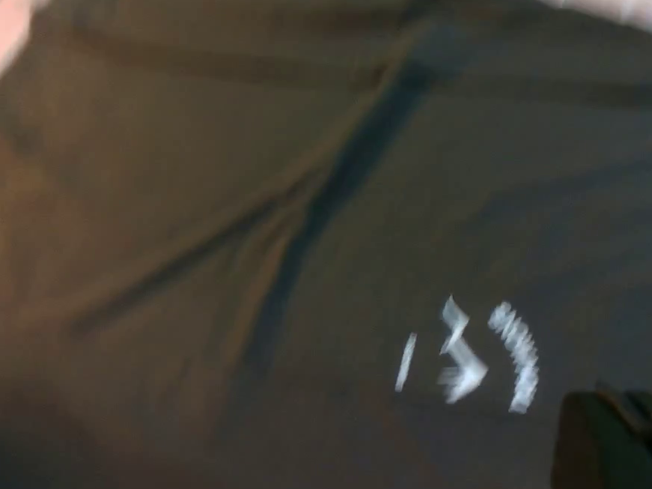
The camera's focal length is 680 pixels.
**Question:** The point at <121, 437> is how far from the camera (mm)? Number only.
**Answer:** 404

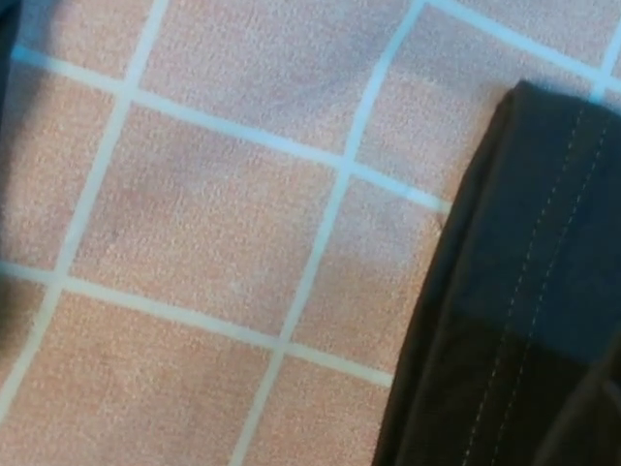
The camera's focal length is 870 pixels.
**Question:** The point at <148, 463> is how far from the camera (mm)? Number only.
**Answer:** 171

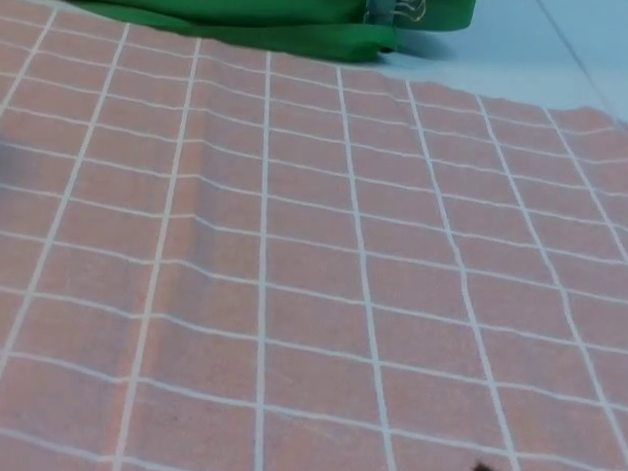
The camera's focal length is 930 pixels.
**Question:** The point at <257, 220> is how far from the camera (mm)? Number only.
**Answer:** 438

